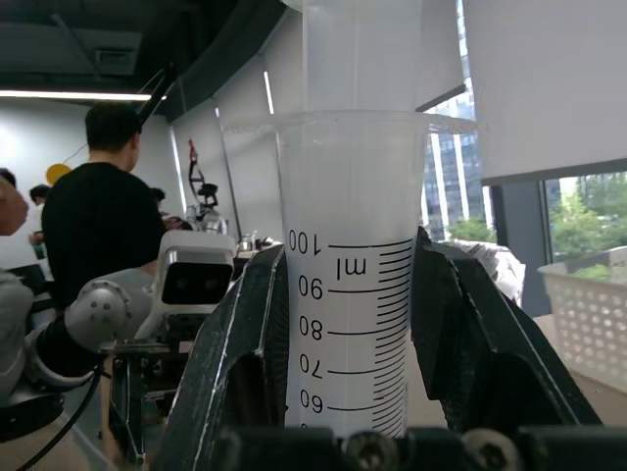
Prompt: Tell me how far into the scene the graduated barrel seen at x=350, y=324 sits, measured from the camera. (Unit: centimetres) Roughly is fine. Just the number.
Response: 9

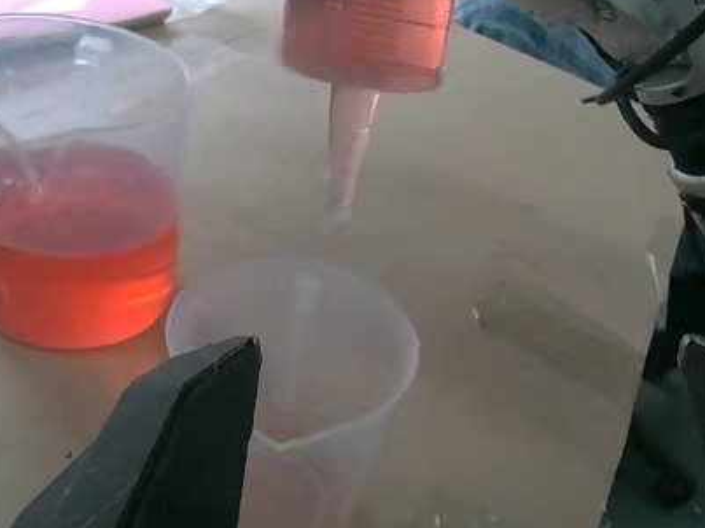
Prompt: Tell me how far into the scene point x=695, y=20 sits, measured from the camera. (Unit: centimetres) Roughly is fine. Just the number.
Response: 27

